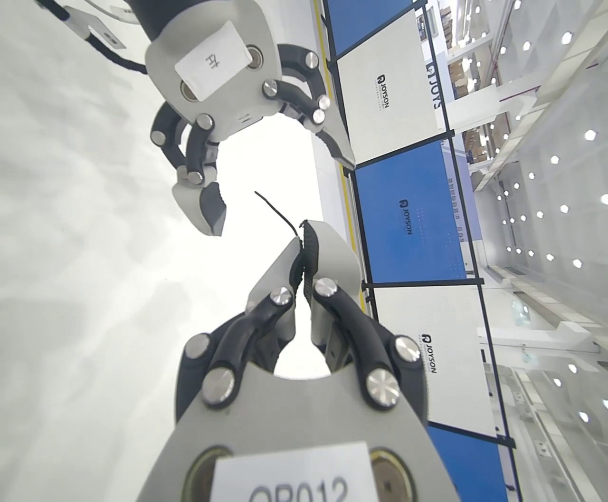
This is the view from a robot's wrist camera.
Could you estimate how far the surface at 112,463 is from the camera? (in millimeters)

197 millimeters

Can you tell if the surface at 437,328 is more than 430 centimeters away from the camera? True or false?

False

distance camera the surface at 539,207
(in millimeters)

5327 millimeters

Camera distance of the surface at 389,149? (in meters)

2.312 meters

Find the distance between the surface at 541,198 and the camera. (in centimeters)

521.3 centimeters

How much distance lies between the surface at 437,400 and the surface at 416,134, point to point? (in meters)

2.636 meters

